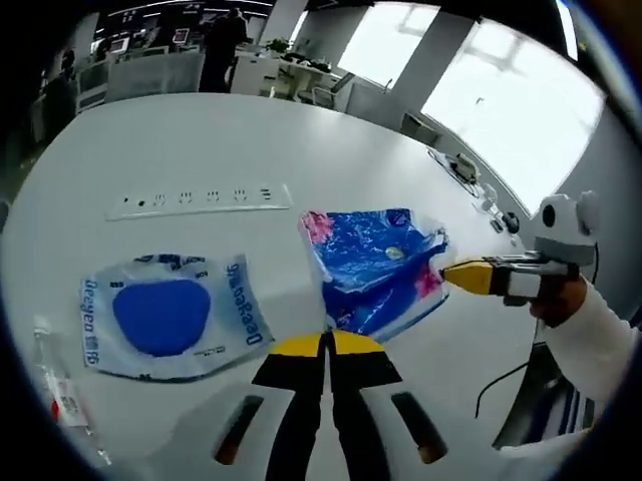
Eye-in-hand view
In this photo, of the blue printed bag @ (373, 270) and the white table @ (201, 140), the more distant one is the white table.
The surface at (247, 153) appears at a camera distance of 36.6 cm.
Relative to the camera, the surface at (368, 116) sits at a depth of 112.2 cm.
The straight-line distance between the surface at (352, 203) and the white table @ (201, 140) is 33.4 cm.
